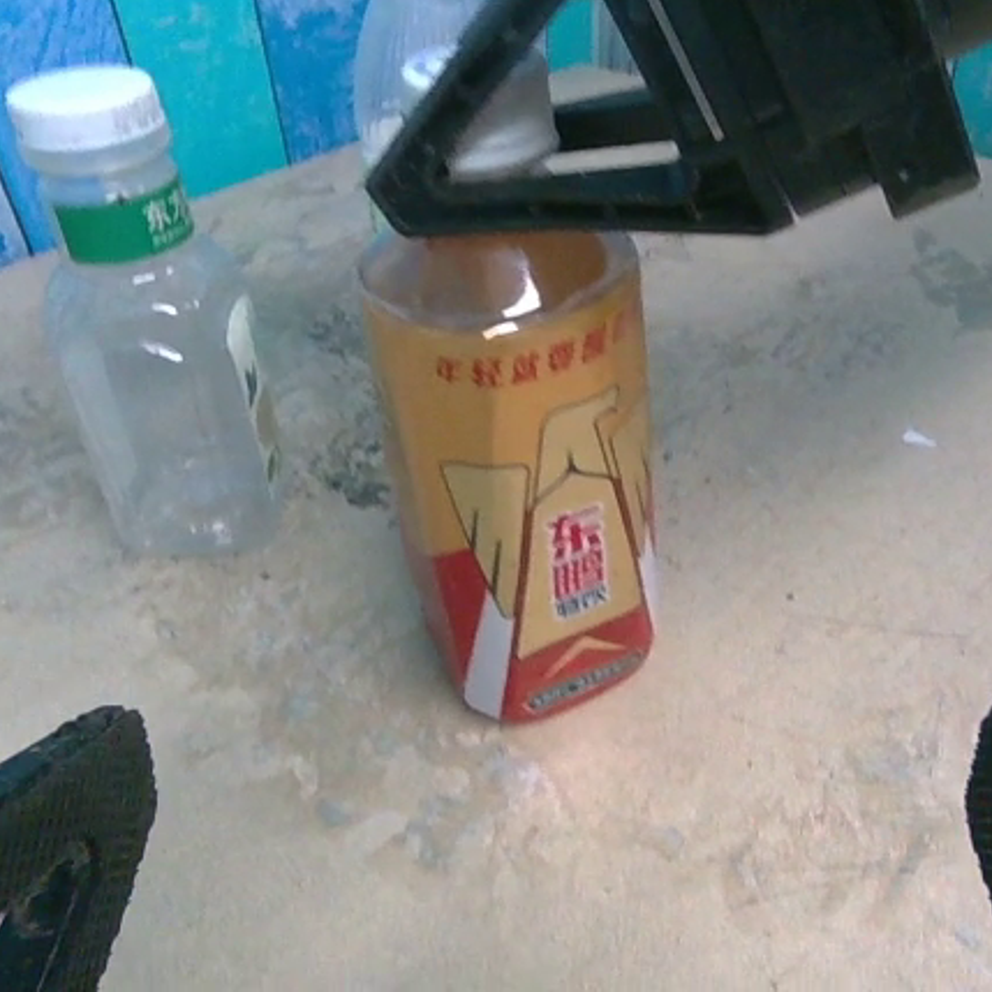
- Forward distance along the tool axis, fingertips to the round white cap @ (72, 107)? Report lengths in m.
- 0.184 m along the approach axis.
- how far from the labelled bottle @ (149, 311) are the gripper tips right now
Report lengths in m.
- roughly 0.229 m
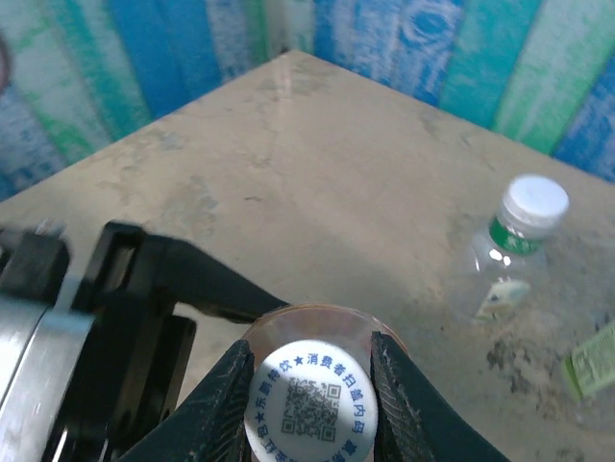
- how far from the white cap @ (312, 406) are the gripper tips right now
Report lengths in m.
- roughly 0.022 m
